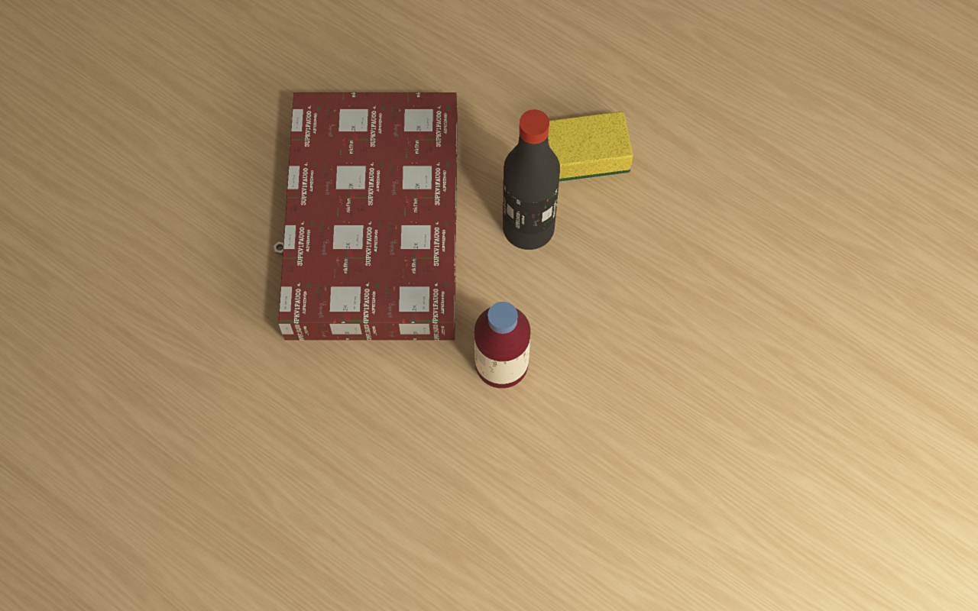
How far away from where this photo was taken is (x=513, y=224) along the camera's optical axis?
5.081 feet

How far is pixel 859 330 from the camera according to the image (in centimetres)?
155.4

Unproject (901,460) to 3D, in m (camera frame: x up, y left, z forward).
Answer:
(-0.166, -0.441, 1.494)

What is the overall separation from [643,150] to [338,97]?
36.2 centimetres

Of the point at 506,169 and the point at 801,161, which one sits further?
the point at 801,161

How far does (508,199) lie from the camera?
4.947ft

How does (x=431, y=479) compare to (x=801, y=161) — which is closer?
(x=431, y=479)

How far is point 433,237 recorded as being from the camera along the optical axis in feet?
5.07

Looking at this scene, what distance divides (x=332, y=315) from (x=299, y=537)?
0.24m

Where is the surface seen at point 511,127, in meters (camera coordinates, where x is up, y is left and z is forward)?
(0.212, -0.027, 1.658)

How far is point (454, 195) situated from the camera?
156.5 centimetres

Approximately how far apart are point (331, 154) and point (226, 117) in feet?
0.54

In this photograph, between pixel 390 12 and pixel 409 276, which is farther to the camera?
pixel 390 12

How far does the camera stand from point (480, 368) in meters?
1.50

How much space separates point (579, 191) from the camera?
162.4cm

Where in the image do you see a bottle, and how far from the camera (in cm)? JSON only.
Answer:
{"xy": [502, 345], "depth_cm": 143.1}

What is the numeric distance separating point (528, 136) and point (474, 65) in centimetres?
32.9

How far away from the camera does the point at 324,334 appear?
60.43 inches
